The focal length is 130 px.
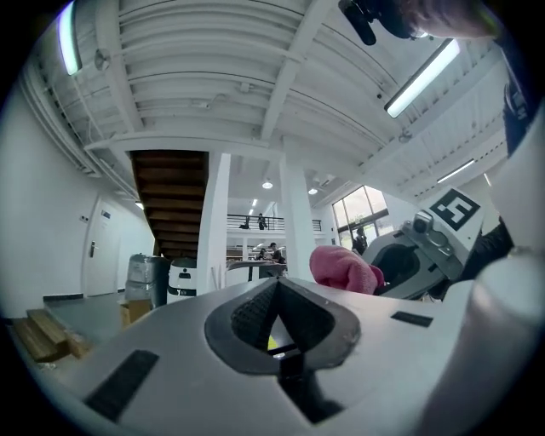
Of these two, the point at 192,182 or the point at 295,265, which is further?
the point at 192,182

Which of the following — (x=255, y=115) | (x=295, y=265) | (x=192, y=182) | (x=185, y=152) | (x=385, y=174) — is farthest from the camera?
(x=385, y=174)

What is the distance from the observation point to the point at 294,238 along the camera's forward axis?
1.186 metres

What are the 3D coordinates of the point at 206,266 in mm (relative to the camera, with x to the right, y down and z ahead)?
(-621, 469, 1041)

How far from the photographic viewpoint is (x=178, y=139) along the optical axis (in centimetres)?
118.5

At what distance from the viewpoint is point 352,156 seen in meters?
1.956

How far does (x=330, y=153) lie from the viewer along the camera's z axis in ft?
6.326

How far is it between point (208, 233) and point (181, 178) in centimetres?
126.6

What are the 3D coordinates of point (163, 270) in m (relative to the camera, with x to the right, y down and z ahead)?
(-1.856, 0.937, 1.656)

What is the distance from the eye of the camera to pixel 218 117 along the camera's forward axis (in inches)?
49.72

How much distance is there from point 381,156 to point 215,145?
2.554m

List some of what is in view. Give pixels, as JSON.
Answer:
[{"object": "cloth", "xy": [345, 267]}]

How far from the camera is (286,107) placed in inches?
48.73

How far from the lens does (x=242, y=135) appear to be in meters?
1.399

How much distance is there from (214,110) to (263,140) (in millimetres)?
702

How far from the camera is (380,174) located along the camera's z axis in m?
2.254

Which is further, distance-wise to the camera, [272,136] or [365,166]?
[365,166]

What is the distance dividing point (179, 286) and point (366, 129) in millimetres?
3403
